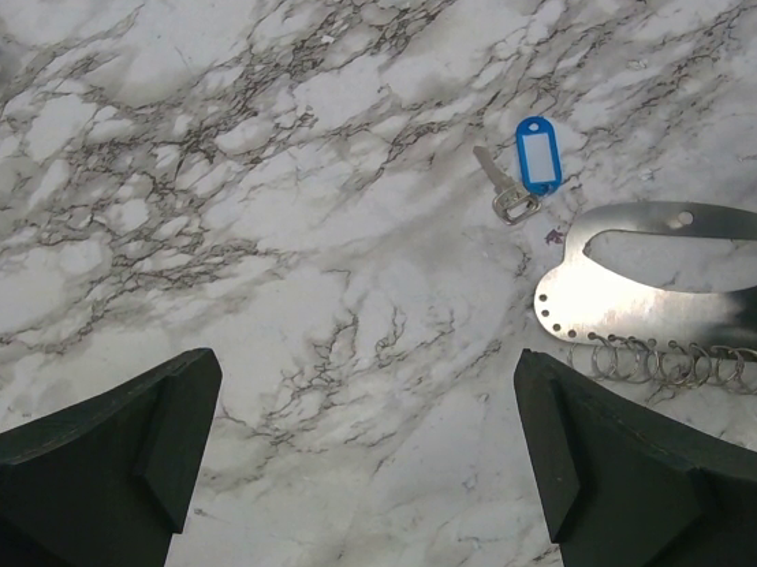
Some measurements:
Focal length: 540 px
> Is the blue tag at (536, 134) skinnier than 0.01 m?
No
> Measured from the key, is the metal plate at (584, 298) up or down in the camera frame?
down
> Up or down: where is the metal plate at (584, 298) in the image relative to the blue tag?
down
